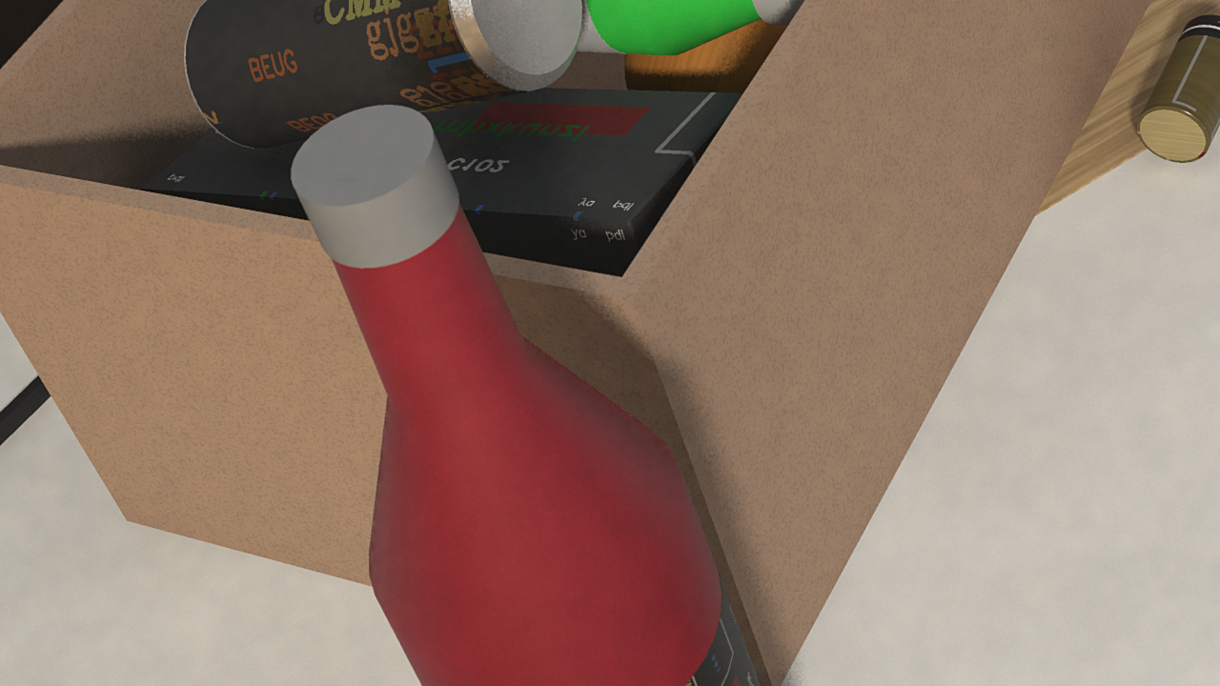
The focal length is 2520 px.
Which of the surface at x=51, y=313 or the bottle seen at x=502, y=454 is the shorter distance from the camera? the bottle seen at x=502, y=454
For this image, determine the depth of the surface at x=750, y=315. approximately 0.705 metres
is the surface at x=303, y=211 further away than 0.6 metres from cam yes
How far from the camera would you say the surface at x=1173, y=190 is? approximately 0.870 metres
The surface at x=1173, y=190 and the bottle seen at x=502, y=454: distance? approximately 0.405 metres
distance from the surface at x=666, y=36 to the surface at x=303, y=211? approximately 0.126 metres
